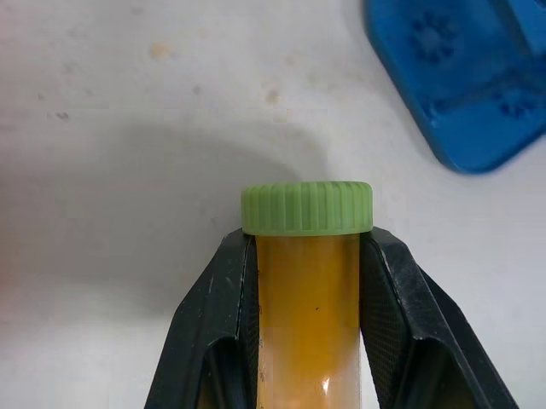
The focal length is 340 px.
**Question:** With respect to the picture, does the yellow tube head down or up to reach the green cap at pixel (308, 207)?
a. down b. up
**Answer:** b. up

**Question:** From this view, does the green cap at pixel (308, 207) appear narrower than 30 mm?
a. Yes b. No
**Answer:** a. Yes

